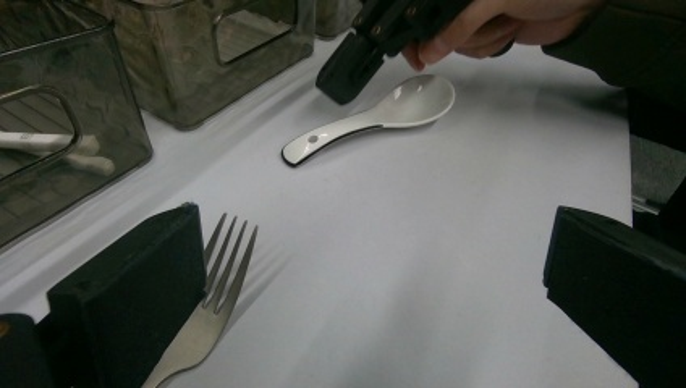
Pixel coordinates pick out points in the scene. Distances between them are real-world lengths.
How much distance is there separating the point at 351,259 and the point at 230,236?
0.061 metres

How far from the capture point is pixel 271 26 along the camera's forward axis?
0.312 meters

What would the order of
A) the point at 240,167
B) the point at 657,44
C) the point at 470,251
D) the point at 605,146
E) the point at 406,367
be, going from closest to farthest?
the point at 406,367
the point at 470,251
the point at 240,167
the point at 657,44
the point at 605,146

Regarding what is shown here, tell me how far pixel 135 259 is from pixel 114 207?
0.144m

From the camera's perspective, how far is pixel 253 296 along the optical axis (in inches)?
6.15

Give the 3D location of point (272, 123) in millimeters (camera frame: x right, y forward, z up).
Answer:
(-48, 240, 48)

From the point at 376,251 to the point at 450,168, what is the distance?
0.085 metres

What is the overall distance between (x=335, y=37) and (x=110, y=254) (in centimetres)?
31.7

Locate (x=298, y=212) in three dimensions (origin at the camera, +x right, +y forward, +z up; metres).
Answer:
(-0.024, 0.191, -0.010)

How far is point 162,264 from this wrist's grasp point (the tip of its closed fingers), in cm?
6.4

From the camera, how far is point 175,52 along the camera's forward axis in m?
0.189

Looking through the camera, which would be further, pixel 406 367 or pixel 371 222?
pixel 371 222

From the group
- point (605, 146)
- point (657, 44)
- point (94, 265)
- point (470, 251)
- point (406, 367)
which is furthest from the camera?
point (605, 146)

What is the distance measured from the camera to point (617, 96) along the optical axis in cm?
31.9

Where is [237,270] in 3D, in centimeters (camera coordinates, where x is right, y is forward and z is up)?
(-4.9, 16.0, -3.5)

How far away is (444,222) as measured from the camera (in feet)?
0.649

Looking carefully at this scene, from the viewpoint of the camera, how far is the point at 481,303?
167mm

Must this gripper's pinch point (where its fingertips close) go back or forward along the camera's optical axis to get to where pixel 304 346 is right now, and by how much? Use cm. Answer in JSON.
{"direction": "forward", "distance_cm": 3.1}

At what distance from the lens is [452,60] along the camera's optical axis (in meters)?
0.332

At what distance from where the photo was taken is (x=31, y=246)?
16.0 cm

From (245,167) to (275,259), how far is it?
0.220 ft

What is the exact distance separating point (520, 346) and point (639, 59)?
0.729 ft

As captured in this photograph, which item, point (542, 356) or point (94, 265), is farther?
point (542, 356)

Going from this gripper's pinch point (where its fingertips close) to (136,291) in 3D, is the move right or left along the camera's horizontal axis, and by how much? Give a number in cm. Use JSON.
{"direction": "left", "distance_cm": 4.6}

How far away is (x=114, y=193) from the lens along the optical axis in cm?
18.6

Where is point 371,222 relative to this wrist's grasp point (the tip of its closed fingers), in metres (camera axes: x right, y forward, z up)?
(0.006, 0.079, -0.008)

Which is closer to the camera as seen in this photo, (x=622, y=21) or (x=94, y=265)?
(x=94, y=265)
